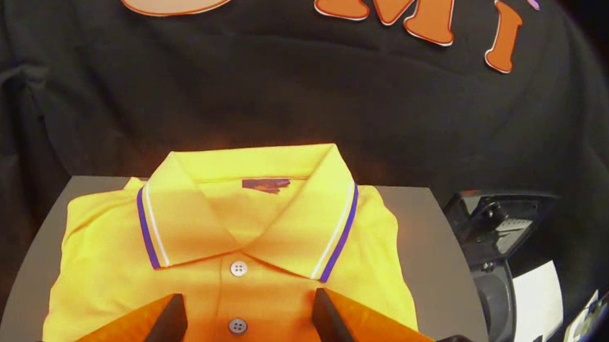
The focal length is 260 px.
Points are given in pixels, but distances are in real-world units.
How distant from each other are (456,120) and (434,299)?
29.47 inches

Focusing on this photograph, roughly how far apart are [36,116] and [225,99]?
1.816 ft

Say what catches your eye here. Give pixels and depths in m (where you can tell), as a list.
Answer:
- folded yellow polo shirt (226,276)
- grey tabletop (430,252): 0.223 m

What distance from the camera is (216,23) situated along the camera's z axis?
1.527 feet

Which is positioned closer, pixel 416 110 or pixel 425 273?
pixel 425 273

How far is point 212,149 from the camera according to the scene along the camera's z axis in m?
0.699

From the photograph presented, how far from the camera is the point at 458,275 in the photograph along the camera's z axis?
0.203 meters

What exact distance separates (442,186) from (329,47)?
2.446 ft

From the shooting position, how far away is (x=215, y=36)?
487mm

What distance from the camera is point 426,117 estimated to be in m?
0.719

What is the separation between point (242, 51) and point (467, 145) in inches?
31.93

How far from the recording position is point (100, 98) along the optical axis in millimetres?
520

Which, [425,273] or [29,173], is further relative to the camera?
[29,173]

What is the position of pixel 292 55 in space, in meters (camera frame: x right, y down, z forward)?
(-0.015, -0.303, 0.551)

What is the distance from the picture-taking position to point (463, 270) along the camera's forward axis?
0.208m

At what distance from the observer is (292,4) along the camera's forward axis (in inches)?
18.10

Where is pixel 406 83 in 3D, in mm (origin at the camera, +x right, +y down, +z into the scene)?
(286, -269, 636)

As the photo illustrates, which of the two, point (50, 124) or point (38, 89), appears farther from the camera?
point (50, 124)
